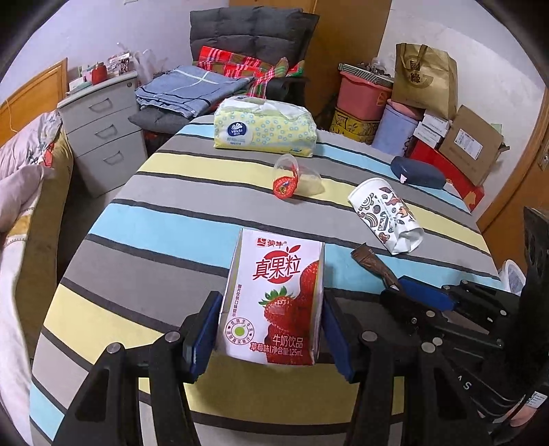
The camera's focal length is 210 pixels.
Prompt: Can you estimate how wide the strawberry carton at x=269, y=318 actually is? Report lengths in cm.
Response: 4.8

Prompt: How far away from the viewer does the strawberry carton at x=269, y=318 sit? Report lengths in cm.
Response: 9.5

